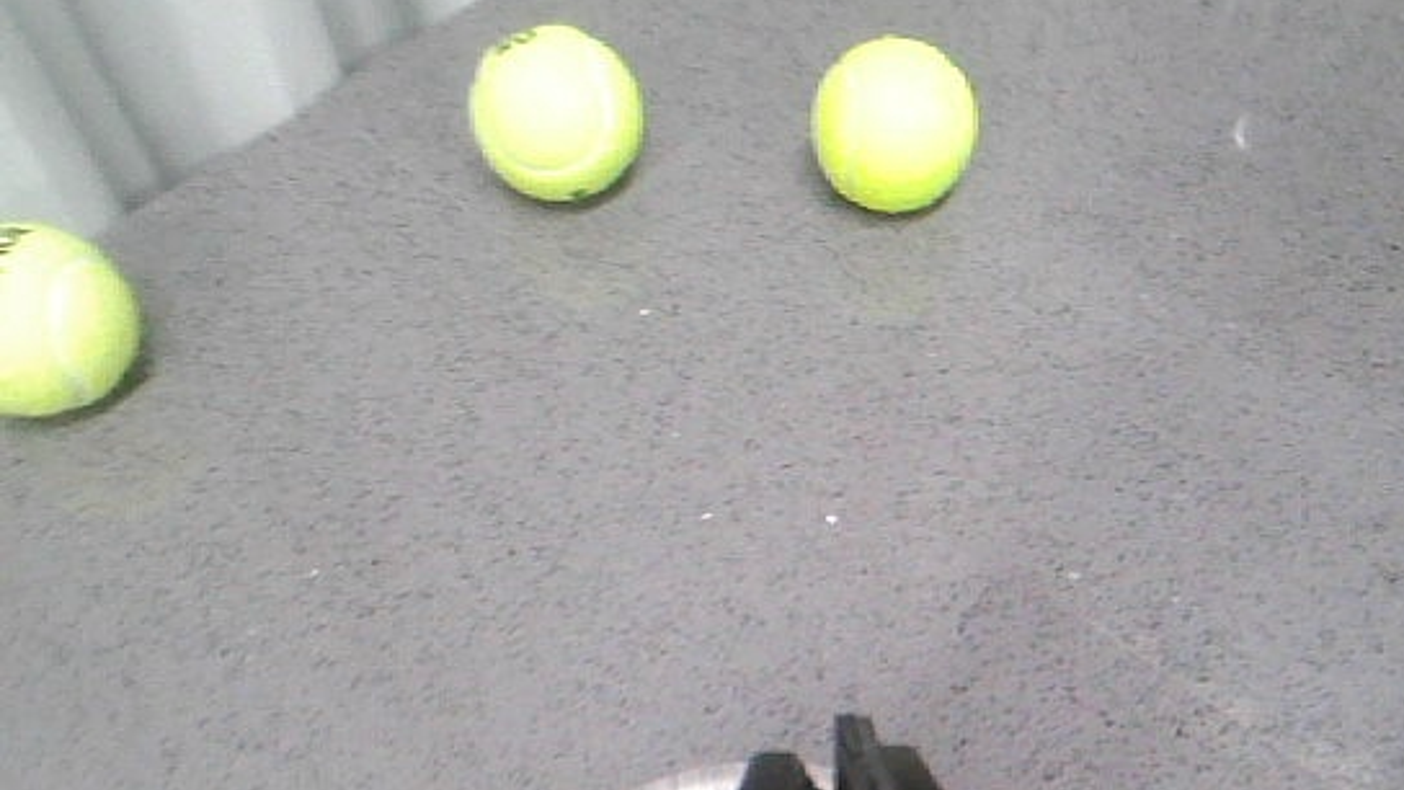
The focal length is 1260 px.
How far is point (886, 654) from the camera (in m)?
0.42
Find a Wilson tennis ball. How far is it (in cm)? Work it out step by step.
Pixel: (896, 125)
Endpoints: (833, 185), (954, 65)
Apparent size = sqrt((954 - 833)^2 + (185 - 65)^2) = 170 px
Real size ≈ 6.6 cm
Distance = focal length * real size / apparent size = 1260 * 6.6 / 170 = 48.9 cm
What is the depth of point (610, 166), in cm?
52.4
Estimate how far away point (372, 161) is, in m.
0.56
